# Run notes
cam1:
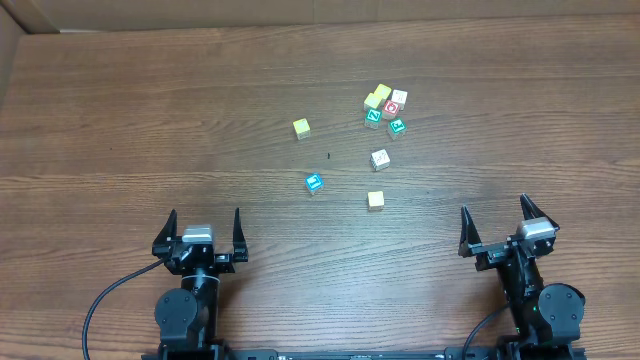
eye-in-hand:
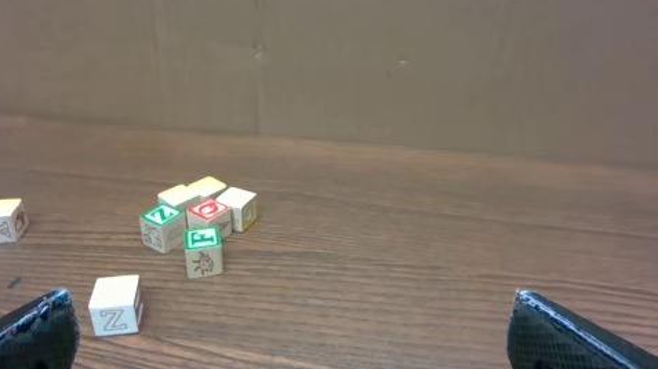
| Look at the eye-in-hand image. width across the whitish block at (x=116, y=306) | 3.4 centimetres. |
